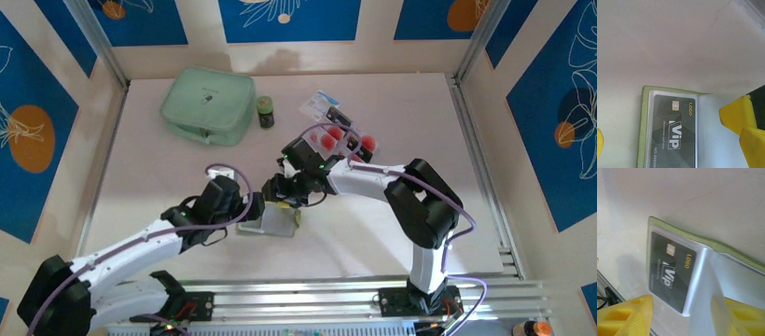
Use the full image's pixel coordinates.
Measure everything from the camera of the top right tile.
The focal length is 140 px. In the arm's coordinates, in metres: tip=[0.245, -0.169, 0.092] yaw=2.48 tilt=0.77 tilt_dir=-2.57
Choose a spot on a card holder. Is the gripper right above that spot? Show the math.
Card holder: at (641, 133)
Where the gripper would land: (654, 130)
Error right in the image ≈ -0.014 m
Error up in the image ≈ -0.003 m
Image right, in the arm's axes = (cos(yaw), sin(yaw)) = (cos(2.48), sin(2.48)) = (-0.789, 0.614)
Image up, in the arm's axes = (-sin(yaw), cos(yaw)) = (-0.614, -0.789)
Move = error right × image right + error up × image up = -0.014 × (-0.789, 0.614) + (-0.003) × (-0.614, -0.789) = (0.013, -0.006) m
Goal = tip + move = (0.245, -0.169) + (0.013, -0.006) = (0.258, -0.175) m
Length of the move = √(0.013² + (-0.006)²) = 0.014 m
Lined up (within 0.02 m)? 0.014 < 0.02, so yes
